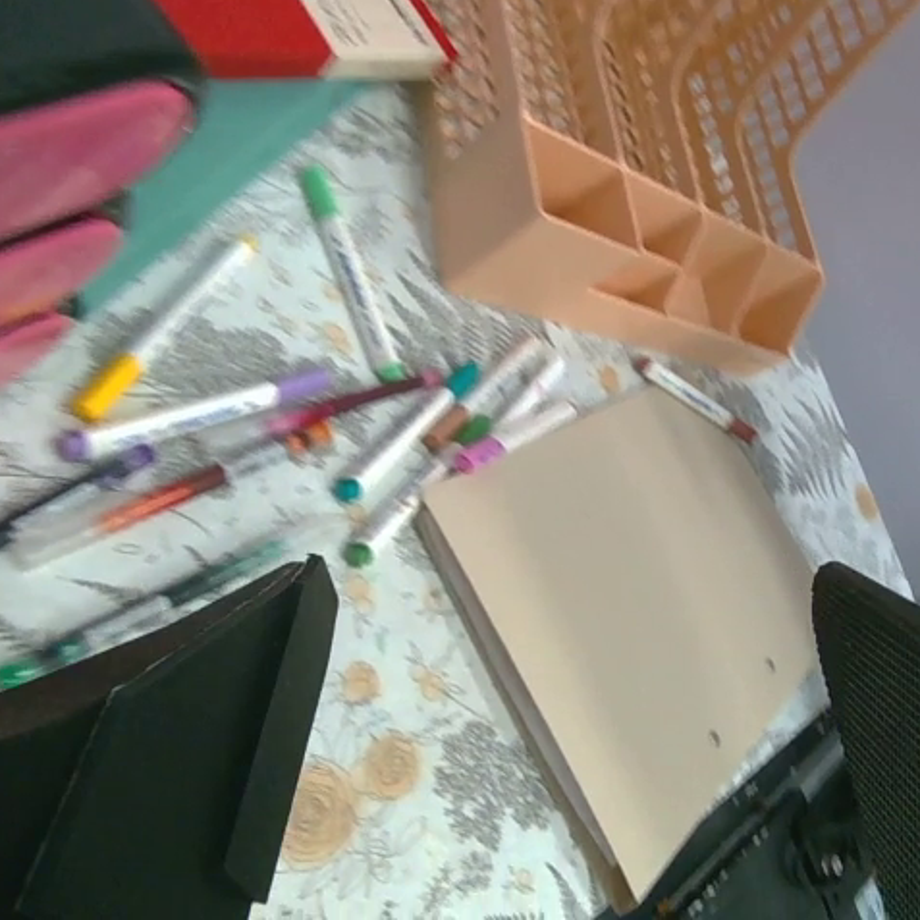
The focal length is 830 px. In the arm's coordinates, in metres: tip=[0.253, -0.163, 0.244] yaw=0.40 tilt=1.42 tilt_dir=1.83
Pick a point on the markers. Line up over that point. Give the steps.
Markers: at (378, 446)
Going straight down, the gripper lands at: (130, 739)
Error right in the image ≈ 0.082 m
Error up in the image ≈ 0.154 m
Image right, in the arm's axes = (cos(yaw), sin(yaw)) = (cos(0.40), sin(0.40)) = (0.921, 0.389)
Image up, in the arm's axes = (-sin(yaw), cos(yaw)) = (-0.389, 0.921)
Move = error right × image right + error up × image up = 0.082 × (0.921, 0.389) + 0.154 × (-0.389, 0.921) = (0.016, 0.174) m
Goal = tip + move = (0.253, -0.163) + (0.016, 0.174) = (0.269, 0.011) m
Distance to move = √(0.016² + 0.174²) = 0.175 m
Lined up already (within 0.02 m)? 0.175 ≥ 0.02, so no
